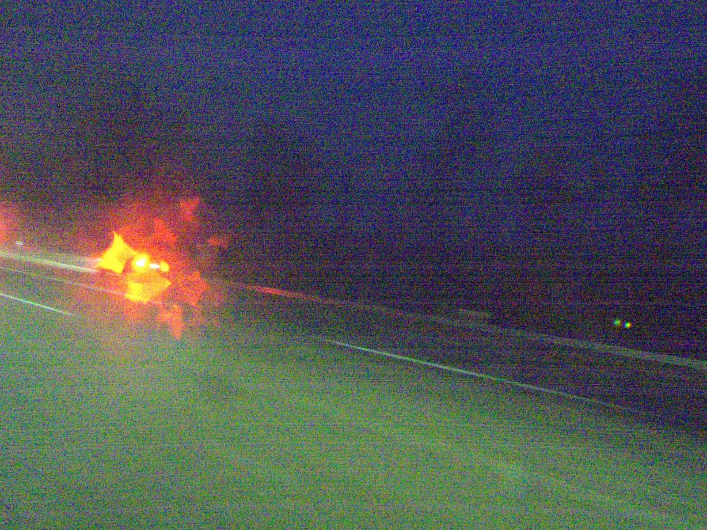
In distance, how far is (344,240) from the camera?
62.6 metres

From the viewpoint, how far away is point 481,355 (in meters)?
12.8

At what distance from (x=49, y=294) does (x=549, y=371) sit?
13.8m

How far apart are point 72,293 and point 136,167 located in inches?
1447

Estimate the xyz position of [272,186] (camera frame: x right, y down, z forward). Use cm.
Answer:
(-972, -905, 5209)

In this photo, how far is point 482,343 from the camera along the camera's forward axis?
66.2 feet

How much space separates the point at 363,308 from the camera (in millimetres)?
23882

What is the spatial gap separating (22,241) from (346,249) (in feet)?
130

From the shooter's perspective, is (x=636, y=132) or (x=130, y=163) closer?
(x=636, y=132)

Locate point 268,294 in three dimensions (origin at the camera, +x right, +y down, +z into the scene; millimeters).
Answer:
(-5435, 1811, 27638)

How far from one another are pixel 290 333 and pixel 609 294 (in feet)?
95.7

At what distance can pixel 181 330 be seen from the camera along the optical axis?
8859 millimetres

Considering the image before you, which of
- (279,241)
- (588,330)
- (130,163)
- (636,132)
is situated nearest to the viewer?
(636,132)

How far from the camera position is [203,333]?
28.7ft

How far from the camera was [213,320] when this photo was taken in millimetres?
10870

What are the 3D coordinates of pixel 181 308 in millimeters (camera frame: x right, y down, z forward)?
(-5045, 1215, 12560)

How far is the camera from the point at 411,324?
22.6 metres

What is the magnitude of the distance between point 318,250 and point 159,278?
1511 centimetres

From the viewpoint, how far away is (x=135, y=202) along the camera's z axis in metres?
45.3

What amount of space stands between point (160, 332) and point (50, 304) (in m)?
3.40

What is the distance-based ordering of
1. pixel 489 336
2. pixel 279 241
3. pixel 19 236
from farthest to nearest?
pixel 19 236, pixel 279 241, pixel 489 336

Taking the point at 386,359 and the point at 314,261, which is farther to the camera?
the point at 314,261

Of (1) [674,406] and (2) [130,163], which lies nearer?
(1) [674,406]
